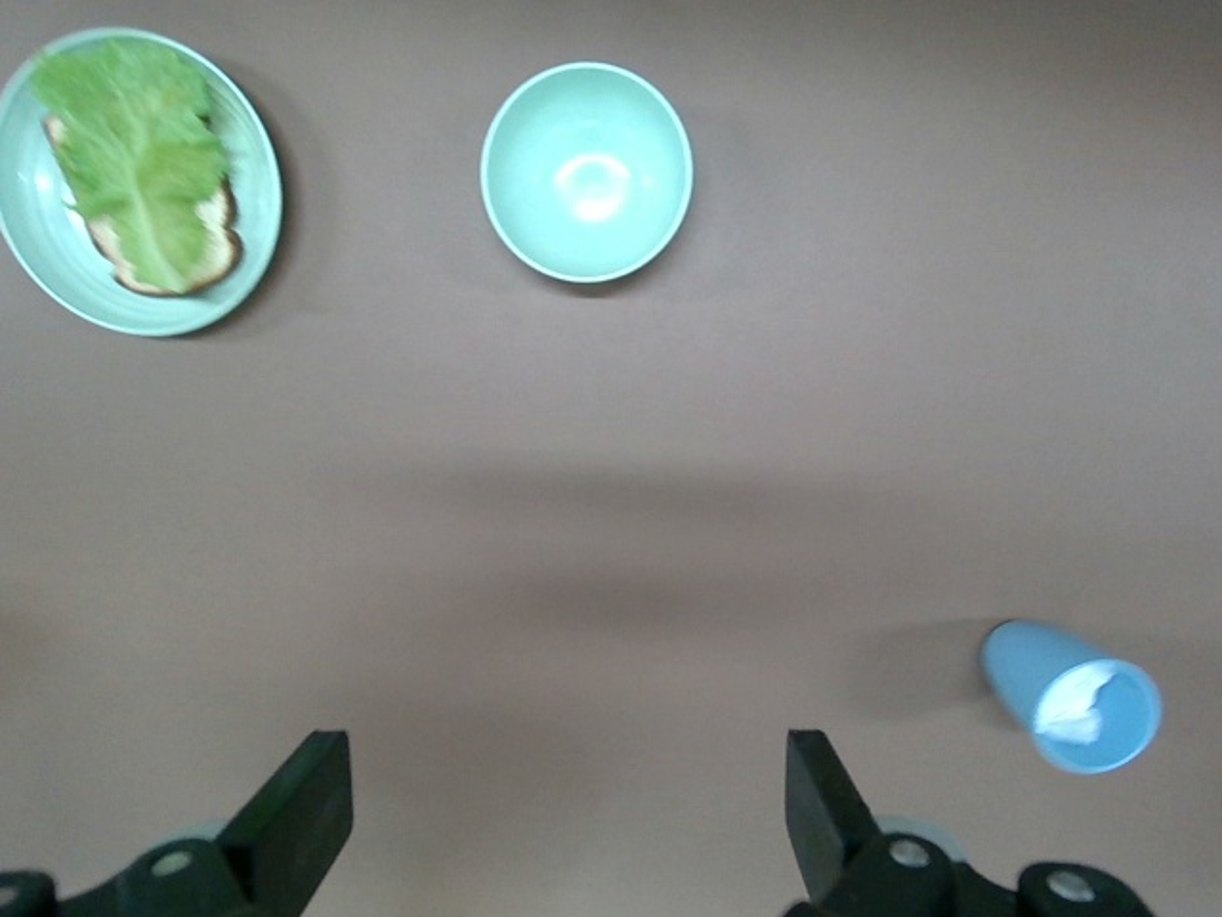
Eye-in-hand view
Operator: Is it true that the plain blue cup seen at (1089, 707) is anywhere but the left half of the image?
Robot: Yes.
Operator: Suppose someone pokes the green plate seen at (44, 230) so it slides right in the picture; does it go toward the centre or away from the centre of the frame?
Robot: Toward the centre.
